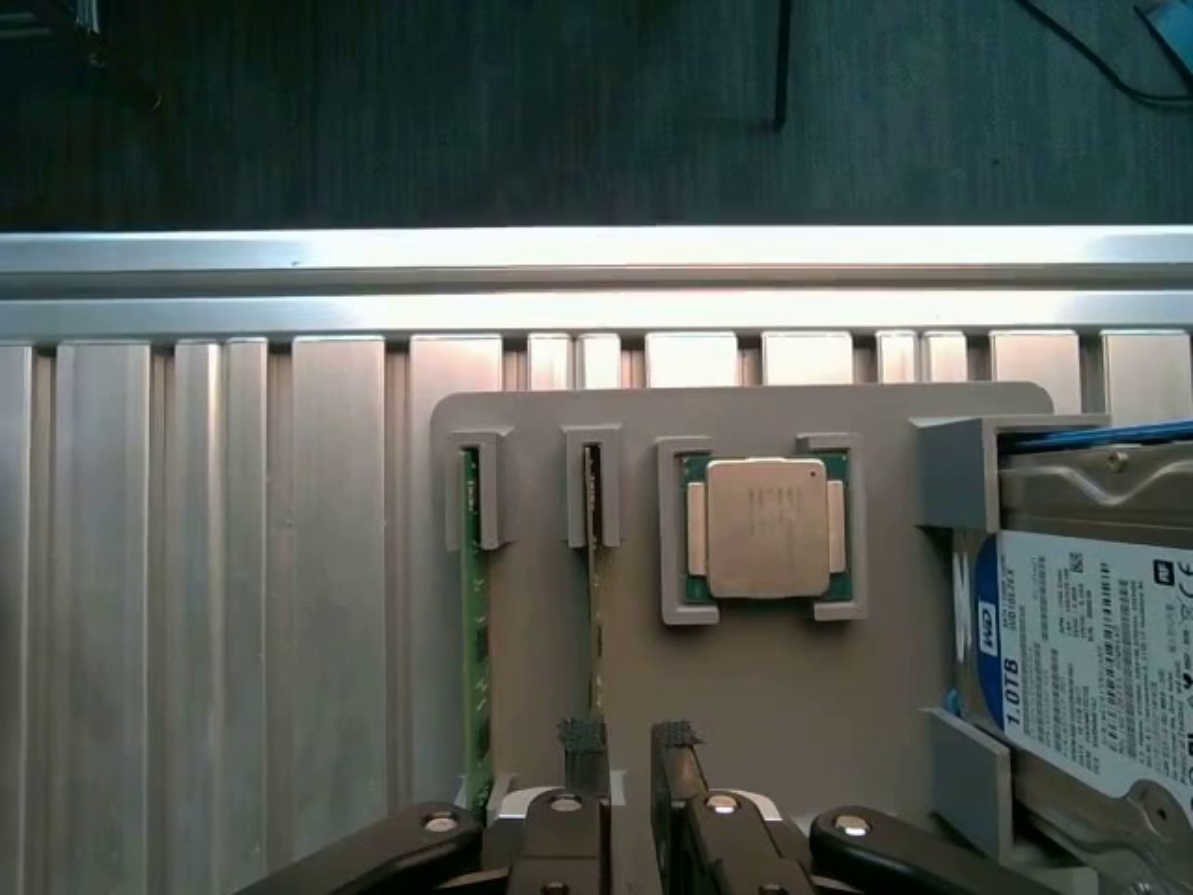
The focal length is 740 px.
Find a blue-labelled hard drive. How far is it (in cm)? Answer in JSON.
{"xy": [1100, 651], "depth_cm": 16.9}
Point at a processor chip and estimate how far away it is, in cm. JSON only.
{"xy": [765, 528], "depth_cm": 22.7}
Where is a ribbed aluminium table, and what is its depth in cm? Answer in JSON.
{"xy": [205, 614], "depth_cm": 24.4}
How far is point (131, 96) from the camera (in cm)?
107.1
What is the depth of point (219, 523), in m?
0.245
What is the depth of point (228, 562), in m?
0.245
